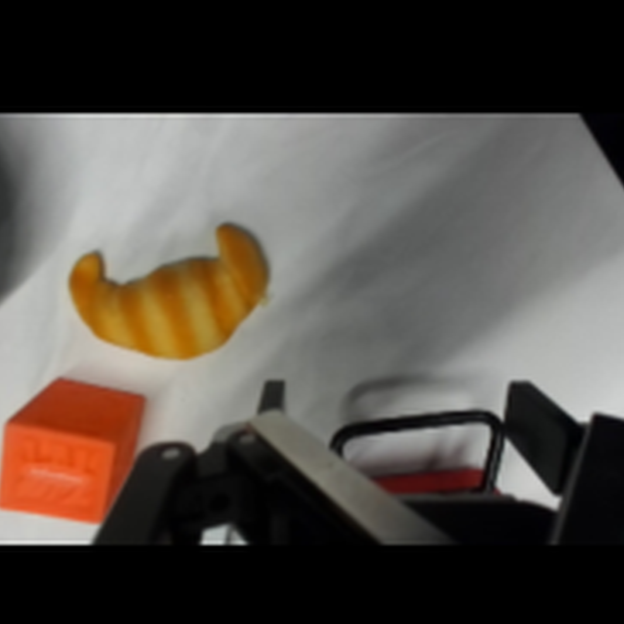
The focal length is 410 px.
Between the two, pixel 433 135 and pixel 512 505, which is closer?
pixel 512 505

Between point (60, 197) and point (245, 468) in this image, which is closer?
point (245, 468)

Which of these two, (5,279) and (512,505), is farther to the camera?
(5,279)

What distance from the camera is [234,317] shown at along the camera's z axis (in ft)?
0.751

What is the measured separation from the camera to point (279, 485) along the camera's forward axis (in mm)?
92

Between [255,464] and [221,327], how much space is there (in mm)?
136

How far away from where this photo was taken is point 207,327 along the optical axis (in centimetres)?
22.5

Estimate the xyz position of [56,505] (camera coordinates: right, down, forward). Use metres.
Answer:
(-0.137, 0.105, 0.218)

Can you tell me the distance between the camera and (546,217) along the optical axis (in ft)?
0.817

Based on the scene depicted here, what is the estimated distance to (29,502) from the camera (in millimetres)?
216

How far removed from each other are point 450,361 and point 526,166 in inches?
4.85

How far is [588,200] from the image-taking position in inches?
9.78

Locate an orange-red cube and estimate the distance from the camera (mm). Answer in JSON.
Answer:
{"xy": [73, 447], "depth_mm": 213}

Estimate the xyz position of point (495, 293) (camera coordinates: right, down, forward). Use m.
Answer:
(0.114, -0.012, 0.259)

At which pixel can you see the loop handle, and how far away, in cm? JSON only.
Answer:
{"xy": [426, 440], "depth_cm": 28.4}

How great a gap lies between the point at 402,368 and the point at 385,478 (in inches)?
3.29

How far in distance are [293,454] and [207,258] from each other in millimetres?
164

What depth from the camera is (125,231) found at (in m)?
0.231

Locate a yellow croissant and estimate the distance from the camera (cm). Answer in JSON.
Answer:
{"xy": [173, 300], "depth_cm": 22.2}

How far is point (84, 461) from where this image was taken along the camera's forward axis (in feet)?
0.705
